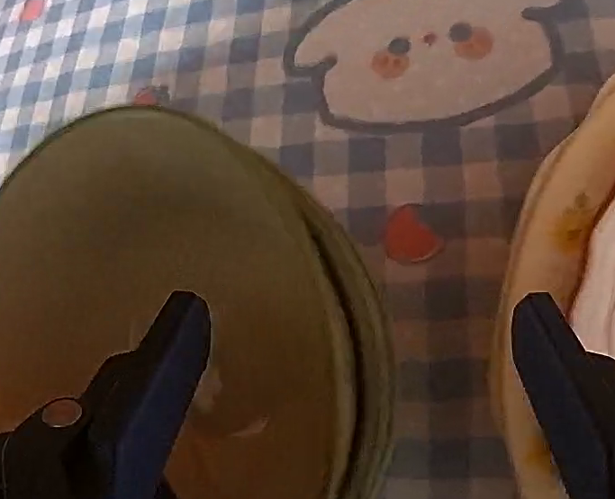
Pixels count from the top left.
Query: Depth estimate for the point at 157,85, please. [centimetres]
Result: The point at 157,85 has a depth from the camera of 26.0 centimetres.
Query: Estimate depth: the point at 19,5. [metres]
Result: The point at 19,5 lies at roughly 0.325 metres from the camera.
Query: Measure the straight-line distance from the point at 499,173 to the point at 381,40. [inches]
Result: The direct distance between the point at 499,173 and the point at 381,40 works out to 3.1 inches.
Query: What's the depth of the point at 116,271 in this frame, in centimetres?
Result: The point at 116,271 is at a depth of 15.8 centimetres.
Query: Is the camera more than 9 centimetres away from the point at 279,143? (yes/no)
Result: Yes.
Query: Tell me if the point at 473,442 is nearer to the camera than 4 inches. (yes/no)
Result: No.
